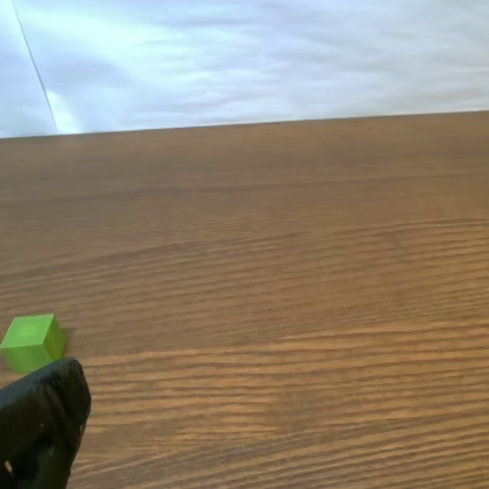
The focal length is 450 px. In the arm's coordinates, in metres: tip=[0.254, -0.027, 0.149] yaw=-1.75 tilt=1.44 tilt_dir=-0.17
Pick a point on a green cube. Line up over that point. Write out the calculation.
Green cube: pixel (34, 341)
Where the gripper would land: below the picture
Gap right in the picture ≈ -0.177 m
Gap up in the picture ≈ 0.131 m
Picture right, in the arm's axes = (cos(yaw), sin(yaw)) = (cos(-1.75), sin(-1.75)) = (-0.178, -0.984)
Picture up, in the arm's axes = (-sin(yaw), cos(yaw)) = (0.984, -0.178)
Move = gap right × picture right + gap up × picture up = -0.177 × (-0.178, -0.984) + 0.131 × (0.984, -0.178) = (0.160, 0.151) m
Target = tip + move = (0.254, -0.027) + (0.160, 0.151) = (0.414, 0.124) m
Distance to move = √(0.160² + 0.151²) = 0.220 m
Lined up already (within 0.02 m)? 0.220 ≥ 0.02, so no
